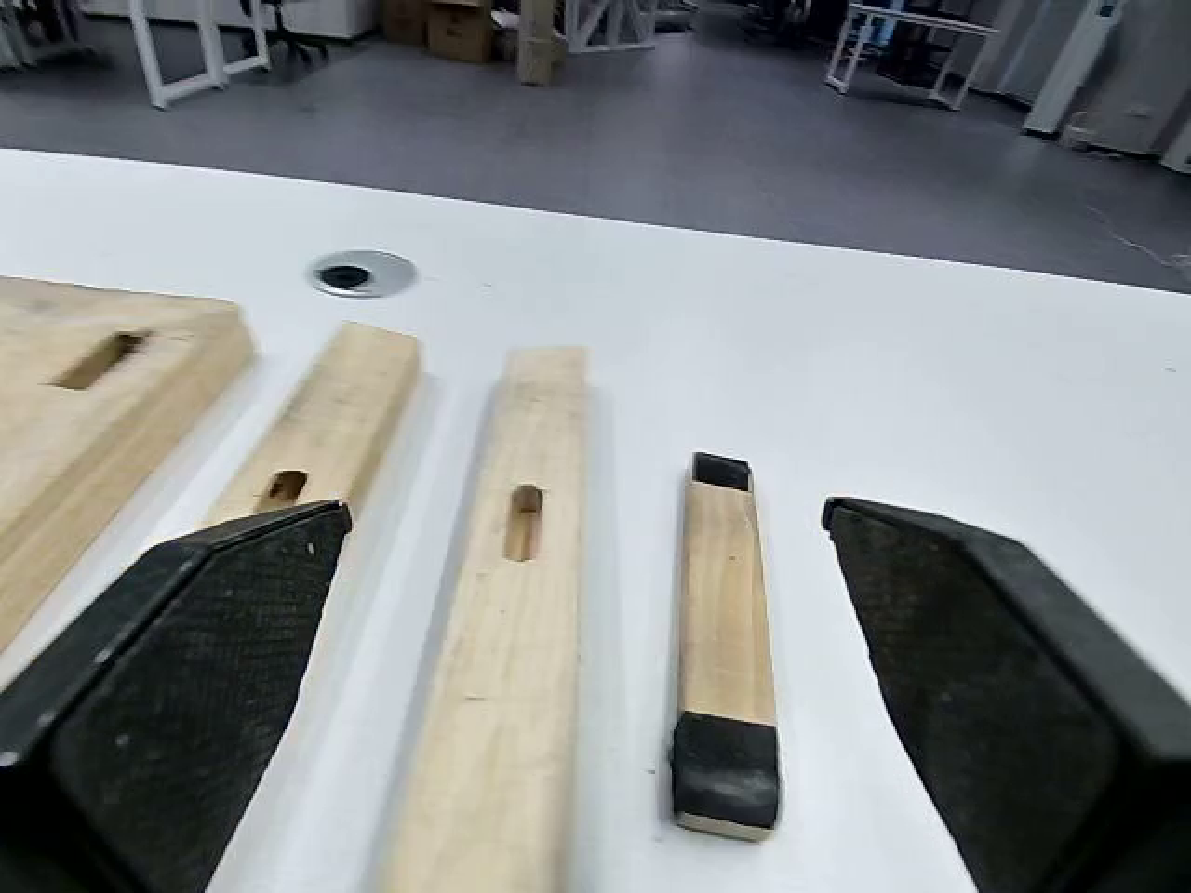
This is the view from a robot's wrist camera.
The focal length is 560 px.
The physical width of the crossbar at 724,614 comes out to 2.6 centimeters.
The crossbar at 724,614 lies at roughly 17.1 centimeters from the camera.
